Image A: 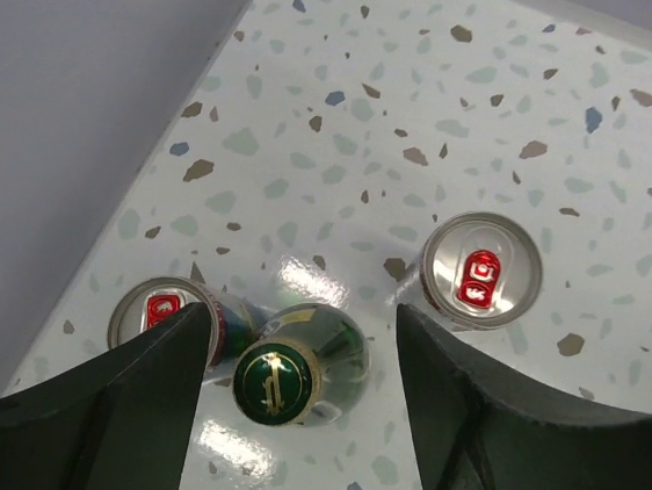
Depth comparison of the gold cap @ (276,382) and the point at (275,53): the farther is the point at (275,53).
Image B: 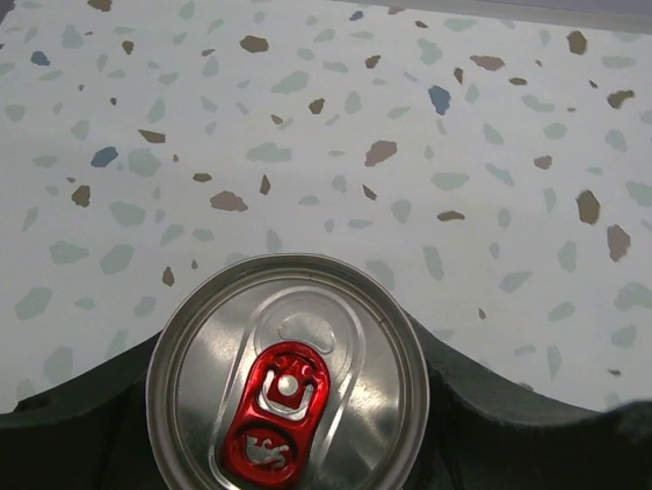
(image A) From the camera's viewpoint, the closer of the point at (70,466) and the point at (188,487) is the point at (70,466).
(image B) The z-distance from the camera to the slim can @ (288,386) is 8.2cm.
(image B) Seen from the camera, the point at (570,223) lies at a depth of 23.8cm.
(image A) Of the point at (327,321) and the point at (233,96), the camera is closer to the point at (327,321).
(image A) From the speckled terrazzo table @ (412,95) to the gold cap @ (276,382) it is 28.5cm.
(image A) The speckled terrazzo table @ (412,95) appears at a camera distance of 35.9cm.
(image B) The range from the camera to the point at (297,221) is 24.2cm.
